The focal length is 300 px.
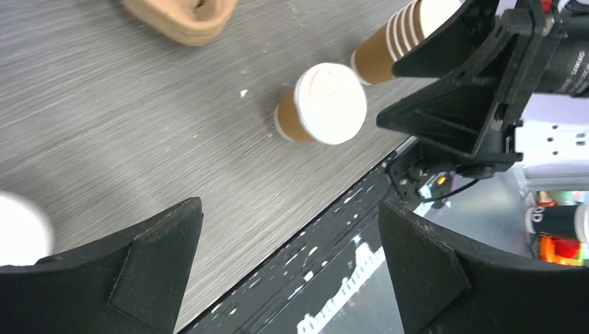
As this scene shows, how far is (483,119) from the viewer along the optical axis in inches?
8.17

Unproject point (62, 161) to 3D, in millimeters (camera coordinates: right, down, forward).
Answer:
(-221, -7, 283)

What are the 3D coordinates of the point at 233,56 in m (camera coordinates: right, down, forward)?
(-0.076, -0.142, 0.377)

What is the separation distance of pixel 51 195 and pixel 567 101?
2.805 ft

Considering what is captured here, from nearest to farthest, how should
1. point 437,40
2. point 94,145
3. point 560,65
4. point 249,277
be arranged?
point 560,65
point 437,40
point 94,145
point 249,277

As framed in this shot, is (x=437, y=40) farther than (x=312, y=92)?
No

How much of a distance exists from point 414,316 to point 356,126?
255mm

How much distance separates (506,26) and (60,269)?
0.697 feet

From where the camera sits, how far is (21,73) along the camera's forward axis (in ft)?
0.896

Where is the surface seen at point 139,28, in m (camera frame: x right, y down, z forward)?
(-0.169, -0.153, 0.326)

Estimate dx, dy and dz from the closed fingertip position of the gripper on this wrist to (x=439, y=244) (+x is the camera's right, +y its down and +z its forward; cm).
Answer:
(4.5, 0.4, -6.2)

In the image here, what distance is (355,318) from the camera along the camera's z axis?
17.20 inches

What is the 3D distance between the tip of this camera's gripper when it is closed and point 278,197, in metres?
0.245

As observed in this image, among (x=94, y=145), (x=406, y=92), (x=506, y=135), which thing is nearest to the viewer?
(x=94, y=145)

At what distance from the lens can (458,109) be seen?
213 millimetres

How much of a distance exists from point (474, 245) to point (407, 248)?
27 mm

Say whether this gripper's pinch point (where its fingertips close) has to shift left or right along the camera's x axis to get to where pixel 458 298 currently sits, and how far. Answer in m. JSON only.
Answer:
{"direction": "right", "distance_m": 0.045}

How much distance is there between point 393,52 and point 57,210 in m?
0.414

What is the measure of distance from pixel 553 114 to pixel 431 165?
1.087 feet

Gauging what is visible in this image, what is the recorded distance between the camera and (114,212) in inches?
11.86

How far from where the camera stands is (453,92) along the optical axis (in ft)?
0.673

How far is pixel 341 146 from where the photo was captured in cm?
45.1

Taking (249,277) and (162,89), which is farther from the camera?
(249,277)

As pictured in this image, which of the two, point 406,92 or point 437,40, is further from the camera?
point 406,92

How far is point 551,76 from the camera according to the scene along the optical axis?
0.195m

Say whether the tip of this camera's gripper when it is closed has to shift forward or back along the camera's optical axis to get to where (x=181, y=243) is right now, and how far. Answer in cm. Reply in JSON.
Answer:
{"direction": "back", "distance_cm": 2.8}

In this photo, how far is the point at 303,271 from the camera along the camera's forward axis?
0.402 m
